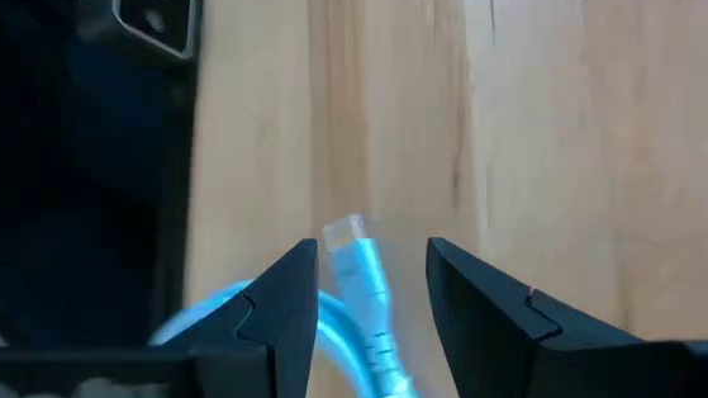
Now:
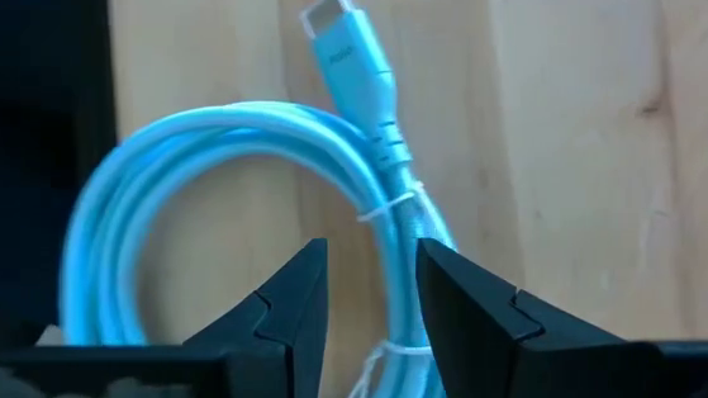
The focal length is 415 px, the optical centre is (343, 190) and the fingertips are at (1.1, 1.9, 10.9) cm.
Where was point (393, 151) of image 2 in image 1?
[382, 358]
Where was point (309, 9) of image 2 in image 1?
[330, 226]
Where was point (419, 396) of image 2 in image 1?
out of view
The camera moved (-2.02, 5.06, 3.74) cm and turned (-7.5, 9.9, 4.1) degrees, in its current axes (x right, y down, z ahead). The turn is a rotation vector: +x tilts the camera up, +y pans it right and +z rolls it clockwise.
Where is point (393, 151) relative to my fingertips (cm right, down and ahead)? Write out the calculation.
In image 1: (382, 358)
Lens distortion: small
With the camera's turn undone = (382, 358) rotated by (7.5, -9.9, -4.1) degrees = (319, 297)
Parallax in y = 297 - 151 = 146 px
Pixels from centre = 297 - 190 = 107 px
Depth = (focal length * move down - pixels from centre * move ahead) / parallax = (415 * 5.06 - 107 * 3.74) / 146 = (2099.9 - 400.18) / 146 = 1699.72 / 146 = 11.6 cm
Right of the camera = (x - centre x) * depth / focal length = (393 - 343) * 11.6 / 415 = 1.4 cm
Down from the camera = (y - centre y) * depth / focal length = (151 - 190) * 11.6 / 415 = -1.1 cm
From the fingertips = (right, down, depth) - fingertips = (1.4, -1.1, 11.6) - (1.1, 1.9, 10.9) = (0.3, -3.0, 0.7) cm
If I closed now, would that point be between the fingertips? no
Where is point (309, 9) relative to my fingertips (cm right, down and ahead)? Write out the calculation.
In image 1: (330, 226)
Lens distortion: small
With the camera's turn undone = (330, 226) rotated by (7.5, -9.9, -4.1) degrees = (258, 175)
Parallax in y = 175 - 9 = 166 px
Pixels from centre = 175 - 190 = -15 px
Depth = (focal length * move down - pixels from centre * move ahead) / parallax = (415 * 5.06 - (-15) * 3.74) / 166 = (2099.9 - (-56.1)) / 166 = 2156 / 166 = 13.0 cm
Right of the camera = (x - centre x) * depth / focal length = (309 - 343) * 13.0 / 415 = -1.1 cm
Down from the camera = (y - centre y) * depth / focal length = (9 - 190) * 13.0 / 415 = -5.7 cm
From the fingertips = (right, down, depth) - fingertips = (-1.1, -5.7, 13.0) - (1.1, 1.9, 10.9) = (-2.2, -7.6, 2.1) cm
If I closed now, would that point be between the fingertips? no
